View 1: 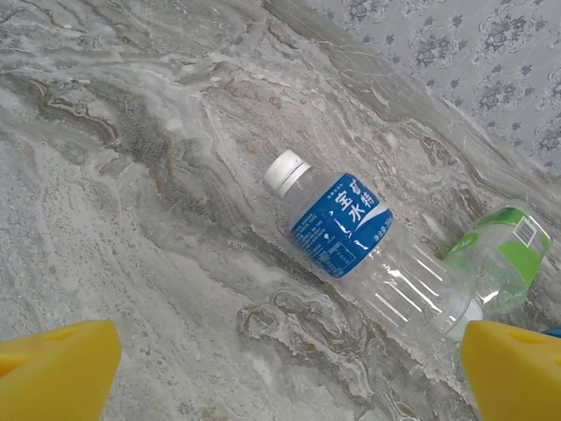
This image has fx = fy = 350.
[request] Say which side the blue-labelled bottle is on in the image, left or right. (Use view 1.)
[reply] Right.
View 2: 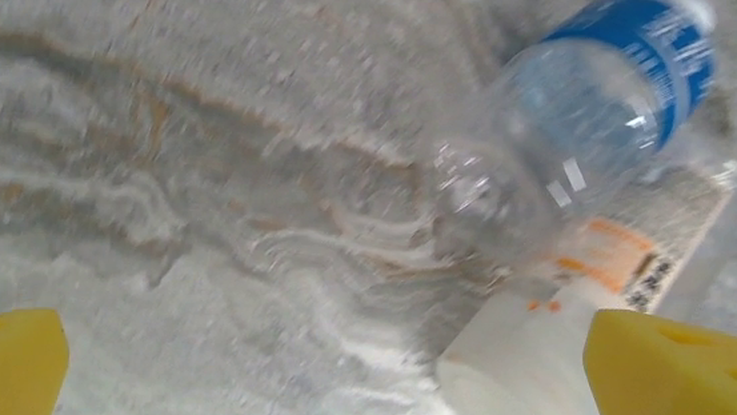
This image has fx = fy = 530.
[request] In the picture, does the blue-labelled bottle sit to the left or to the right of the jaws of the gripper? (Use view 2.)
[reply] Right.
